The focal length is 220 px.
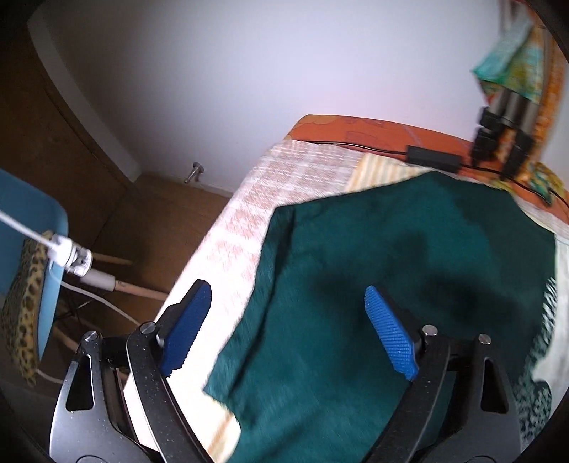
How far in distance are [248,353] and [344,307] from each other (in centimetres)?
8.0

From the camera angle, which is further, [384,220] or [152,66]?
[152,66]

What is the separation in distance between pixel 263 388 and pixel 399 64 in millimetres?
339

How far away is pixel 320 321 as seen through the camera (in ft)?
0.484

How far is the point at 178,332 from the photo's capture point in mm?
72

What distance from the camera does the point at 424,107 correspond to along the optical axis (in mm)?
202

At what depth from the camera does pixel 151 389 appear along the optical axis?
4.1 cm

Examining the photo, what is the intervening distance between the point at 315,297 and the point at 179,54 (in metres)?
0.472

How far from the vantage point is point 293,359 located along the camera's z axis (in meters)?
0.137

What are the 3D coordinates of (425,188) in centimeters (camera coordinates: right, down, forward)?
(13.3, -3.5, 17.3)

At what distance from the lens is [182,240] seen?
0.780 m

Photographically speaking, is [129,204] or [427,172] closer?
[427,172]

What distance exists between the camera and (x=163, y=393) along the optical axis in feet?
0.135

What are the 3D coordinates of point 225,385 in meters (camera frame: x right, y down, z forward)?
(-0.045, 0.120, 0.128)

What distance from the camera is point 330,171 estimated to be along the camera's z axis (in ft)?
0.761

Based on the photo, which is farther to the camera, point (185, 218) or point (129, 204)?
point (129, 204)

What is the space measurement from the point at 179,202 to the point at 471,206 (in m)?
0.994

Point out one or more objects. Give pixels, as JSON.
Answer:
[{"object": "tripod", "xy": [519, 152]}]
